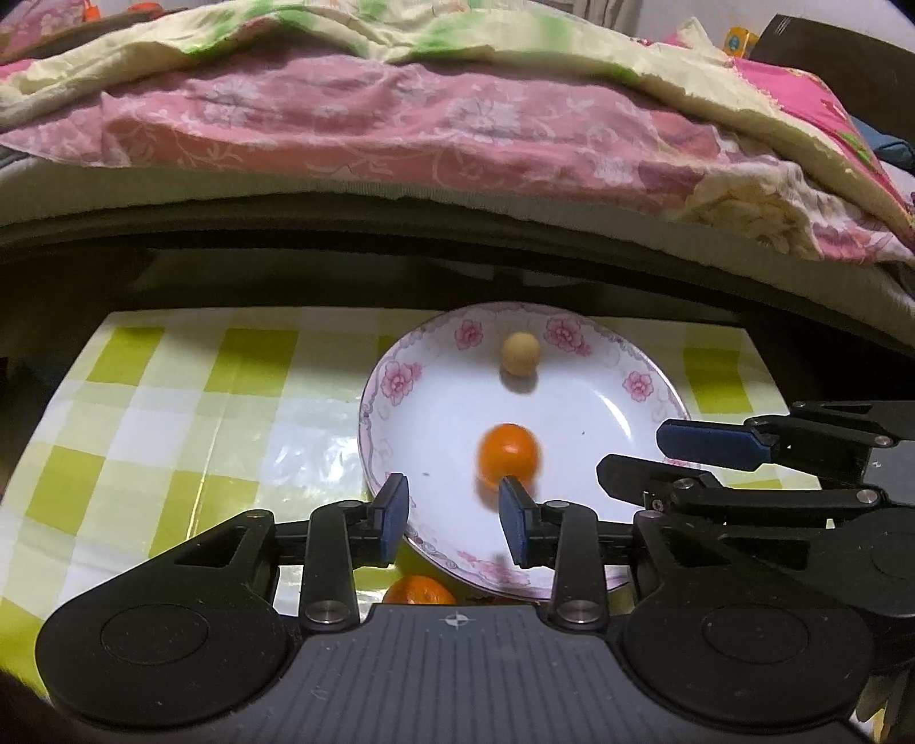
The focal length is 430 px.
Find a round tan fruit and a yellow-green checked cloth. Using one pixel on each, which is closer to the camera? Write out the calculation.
Round tan fruit: pixel (521, 355), depth ≈ 25.4 cm
Yellow-green checked cloth: pixel (172, 430), depth ≈ 22.0 cm
Compare the depths: 22.0 < 25.4
Answer: yellow-green checked cloth
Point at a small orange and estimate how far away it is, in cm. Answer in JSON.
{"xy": [509, 461], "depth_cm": 19.9}
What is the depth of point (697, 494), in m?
0.12
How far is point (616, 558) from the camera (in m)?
0.09
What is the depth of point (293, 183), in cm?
23.4
